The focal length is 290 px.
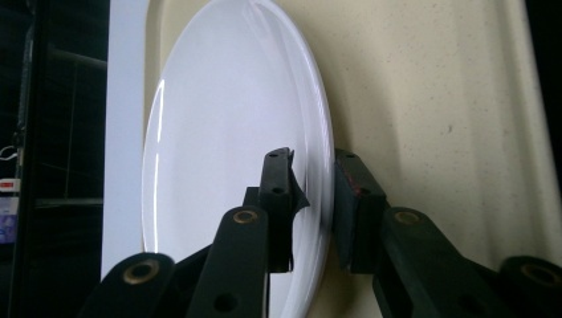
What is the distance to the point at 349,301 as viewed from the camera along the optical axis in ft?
0.367

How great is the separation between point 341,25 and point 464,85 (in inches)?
2.91

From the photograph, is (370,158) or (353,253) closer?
(353,253)

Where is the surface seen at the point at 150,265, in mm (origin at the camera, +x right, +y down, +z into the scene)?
(-27, 22, 60)

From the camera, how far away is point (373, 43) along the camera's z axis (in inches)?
5.52

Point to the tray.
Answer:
(430, 133)

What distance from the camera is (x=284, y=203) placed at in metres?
0.080

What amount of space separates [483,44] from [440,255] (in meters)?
0.089

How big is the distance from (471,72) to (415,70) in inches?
0.84

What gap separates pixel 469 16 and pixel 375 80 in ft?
0.139

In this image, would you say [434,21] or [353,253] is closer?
[353,253]

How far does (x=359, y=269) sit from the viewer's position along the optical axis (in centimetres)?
8.1

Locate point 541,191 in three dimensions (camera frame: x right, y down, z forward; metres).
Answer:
(0.083, 0.010, 0.091)

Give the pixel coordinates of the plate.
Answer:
(225, 133)

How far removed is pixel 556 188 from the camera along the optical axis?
89 millimetres

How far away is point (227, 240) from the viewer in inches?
2.55

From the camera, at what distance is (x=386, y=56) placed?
0.441 feet

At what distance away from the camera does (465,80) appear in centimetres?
10.9
